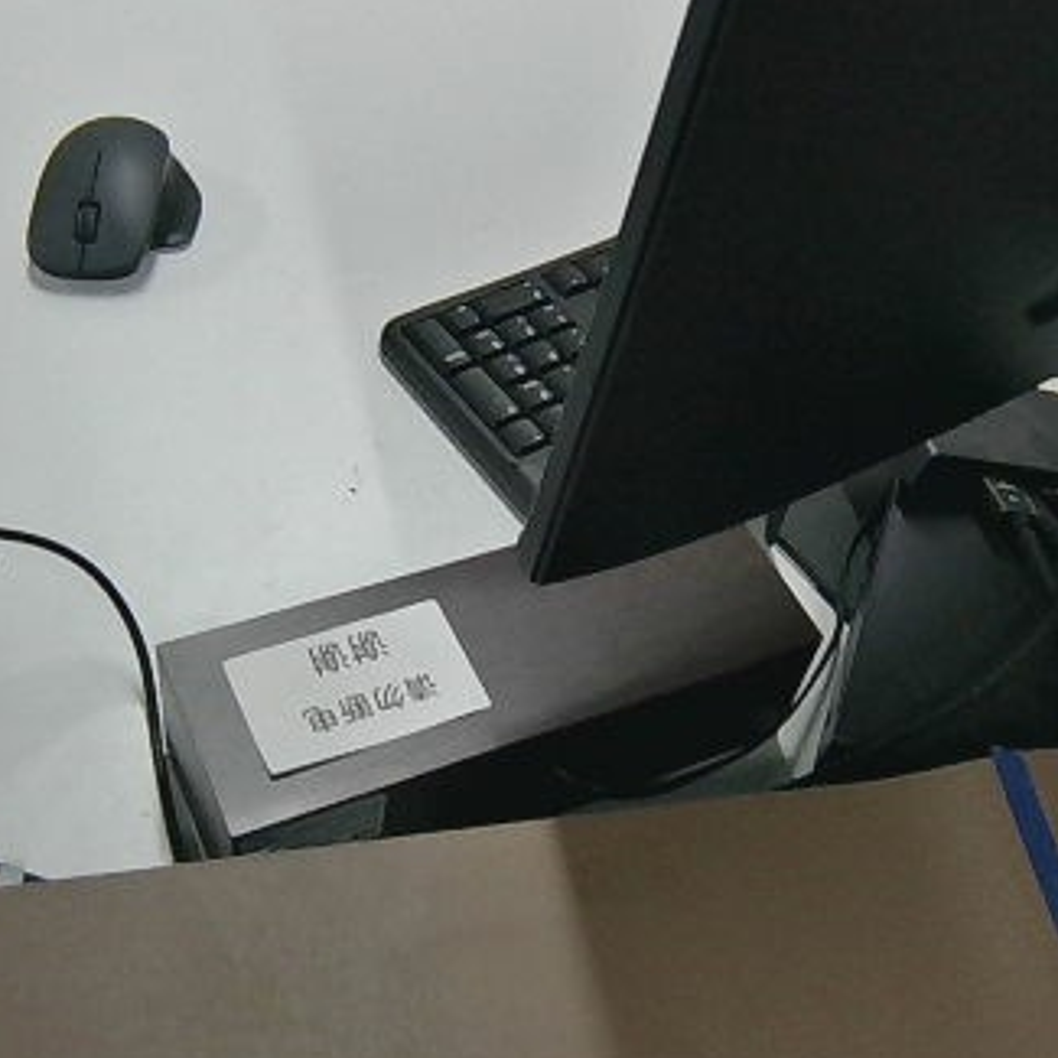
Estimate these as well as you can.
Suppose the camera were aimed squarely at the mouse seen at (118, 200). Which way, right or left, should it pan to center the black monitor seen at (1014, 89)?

Right

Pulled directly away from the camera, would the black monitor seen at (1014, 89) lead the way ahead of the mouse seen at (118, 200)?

No

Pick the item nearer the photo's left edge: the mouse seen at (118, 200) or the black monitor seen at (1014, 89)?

The mouse

